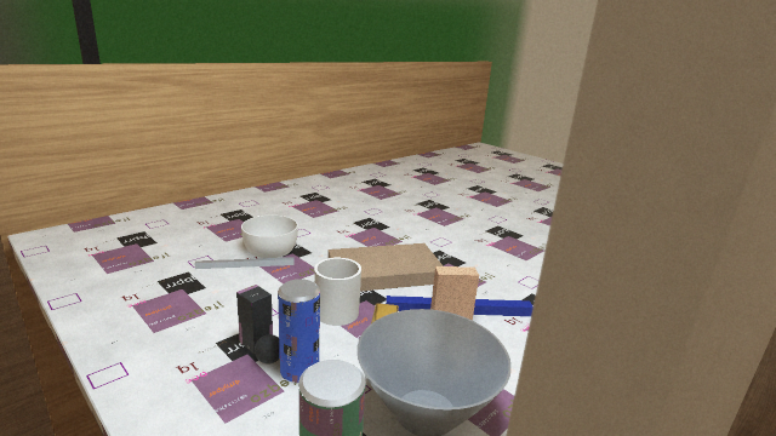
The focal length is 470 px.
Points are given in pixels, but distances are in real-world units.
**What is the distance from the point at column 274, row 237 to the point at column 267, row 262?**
5 cm

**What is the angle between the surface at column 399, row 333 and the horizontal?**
62°

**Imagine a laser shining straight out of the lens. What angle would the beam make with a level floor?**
22°

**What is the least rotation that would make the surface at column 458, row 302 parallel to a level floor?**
90°

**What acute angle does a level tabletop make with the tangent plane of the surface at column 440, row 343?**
61°

